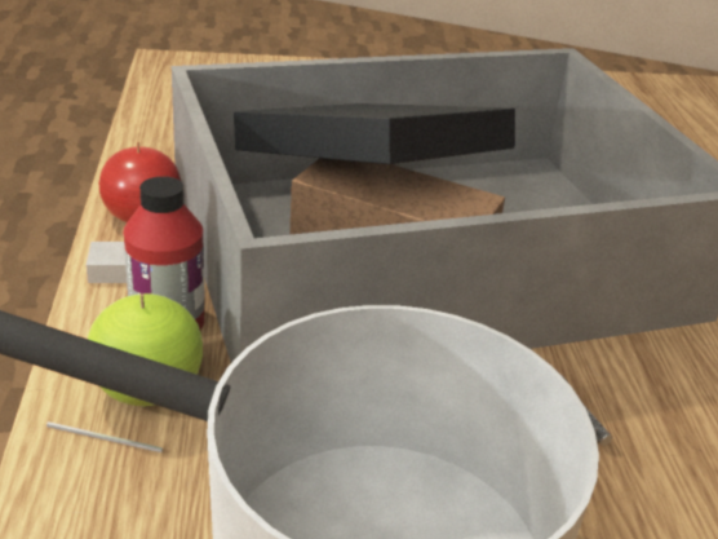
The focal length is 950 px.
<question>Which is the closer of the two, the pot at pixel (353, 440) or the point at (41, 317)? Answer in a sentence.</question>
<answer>The pot at pixel (353, 440) is nearer.</answer>
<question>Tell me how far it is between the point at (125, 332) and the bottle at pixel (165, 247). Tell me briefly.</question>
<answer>approx 7.8 cm</answer>
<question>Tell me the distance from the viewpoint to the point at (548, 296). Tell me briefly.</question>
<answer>70.9 cm, roughly.</answer>
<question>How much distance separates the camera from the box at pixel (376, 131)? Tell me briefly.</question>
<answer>66.5 cm or so.</answer>
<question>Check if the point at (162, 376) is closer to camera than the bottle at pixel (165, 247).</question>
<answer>yep</answer>
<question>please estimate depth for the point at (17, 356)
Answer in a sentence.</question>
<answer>It's about 49.9 cm away.</answer>
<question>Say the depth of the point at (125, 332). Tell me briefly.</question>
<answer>About 61.0 cm from the camera.</answer>
